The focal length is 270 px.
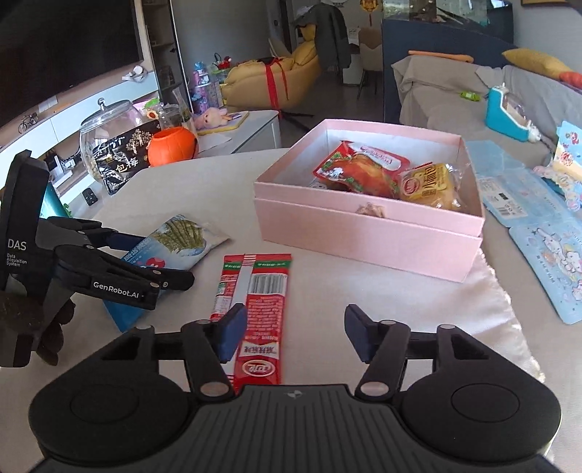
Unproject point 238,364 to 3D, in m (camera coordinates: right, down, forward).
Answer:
(-0.041, 0.084, 0.177)

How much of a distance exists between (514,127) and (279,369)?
3.261ft

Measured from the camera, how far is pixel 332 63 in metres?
1.535

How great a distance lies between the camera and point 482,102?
3.340 feet

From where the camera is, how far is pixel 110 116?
2.217 feet

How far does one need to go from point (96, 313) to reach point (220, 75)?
12.211 feet

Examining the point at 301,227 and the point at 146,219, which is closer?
the point at 301,227

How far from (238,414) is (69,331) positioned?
11.12 inches

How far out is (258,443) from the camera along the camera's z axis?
4.0cm

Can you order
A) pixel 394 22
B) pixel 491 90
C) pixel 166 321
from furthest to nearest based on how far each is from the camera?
pixel 394 22, pixel 491 90, pixel 166 321

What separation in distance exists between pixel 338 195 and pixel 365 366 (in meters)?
0.127

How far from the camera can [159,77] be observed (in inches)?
80.23

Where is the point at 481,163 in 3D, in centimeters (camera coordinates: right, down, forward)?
(46.8, -20.6, 54.4)

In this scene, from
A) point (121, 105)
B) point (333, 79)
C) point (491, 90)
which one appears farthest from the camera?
point (333, 79)

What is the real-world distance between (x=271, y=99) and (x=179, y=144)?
128.2cm

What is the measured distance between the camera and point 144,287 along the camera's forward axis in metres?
0.174

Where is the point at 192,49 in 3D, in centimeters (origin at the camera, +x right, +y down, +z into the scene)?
(-124.7, -236.2, 246.0)

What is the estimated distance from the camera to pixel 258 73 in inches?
60.20

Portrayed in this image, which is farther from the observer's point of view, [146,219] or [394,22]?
[394,22]

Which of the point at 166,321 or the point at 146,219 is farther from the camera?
the point at 146,219

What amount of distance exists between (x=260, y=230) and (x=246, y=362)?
13.3cm

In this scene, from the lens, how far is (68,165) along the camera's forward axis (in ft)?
4.987

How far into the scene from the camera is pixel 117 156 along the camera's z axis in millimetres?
677
